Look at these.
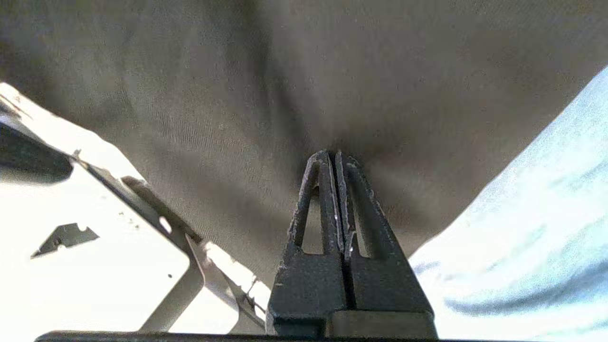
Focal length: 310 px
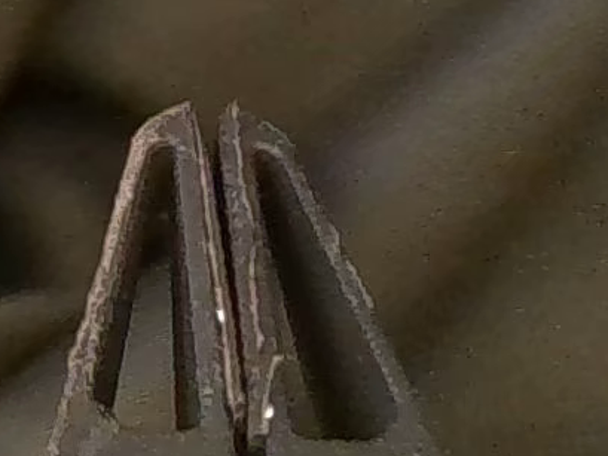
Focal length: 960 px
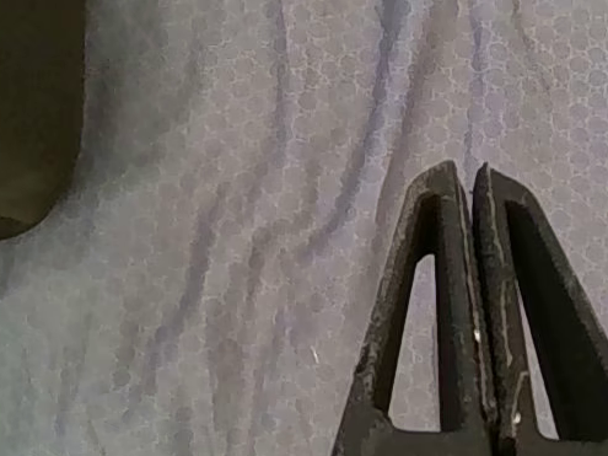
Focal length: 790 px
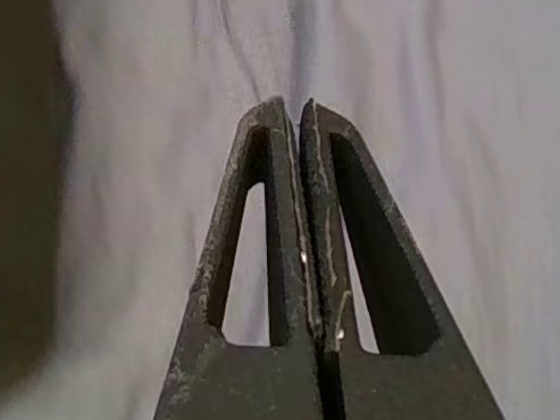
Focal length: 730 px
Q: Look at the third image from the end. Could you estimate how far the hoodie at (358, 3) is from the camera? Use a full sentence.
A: The hoodie at (358, 3) has a depth from the camera of 18.1 cm.
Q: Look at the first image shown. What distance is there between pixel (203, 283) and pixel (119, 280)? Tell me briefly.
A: The 3D distance between pixel (203, 283) and pixel (119, 280) comes to 9.4 cm.
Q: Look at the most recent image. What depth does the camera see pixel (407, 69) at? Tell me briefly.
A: Pixel (407, 69) lies at roughly 41.6 cm from the camera.
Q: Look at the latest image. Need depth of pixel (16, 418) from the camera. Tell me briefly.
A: The scene depth at pixel (16, 418) is 37.3 cm.
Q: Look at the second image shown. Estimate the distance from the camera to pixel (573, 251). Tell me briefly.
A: The camera sees pixel (573, 251) at a depth of 18.7 cm.
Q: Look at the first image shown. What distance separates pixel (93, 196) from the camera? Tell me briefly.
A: Pixel (93, 196) is at a depth of 34.1 cm.
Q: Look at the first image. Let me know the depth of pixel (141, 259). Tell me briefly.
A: Looking through the camera, pixel (141, 259) is about 35.1 cm away.
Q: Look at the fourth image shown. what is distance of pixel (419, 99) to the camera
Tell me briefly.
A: Pixel (419, 99) lies at roughly 41.4 cm from the camera.
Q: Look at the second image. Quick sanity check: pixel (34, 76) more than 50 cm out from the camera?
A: Nope
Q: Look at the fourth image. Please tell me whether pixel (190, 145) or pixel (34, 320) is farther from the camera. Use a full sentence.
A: Ranking pixel (190, 145) and pixel (34, 320) by depth, the farther comes out as pixel (190, 145).
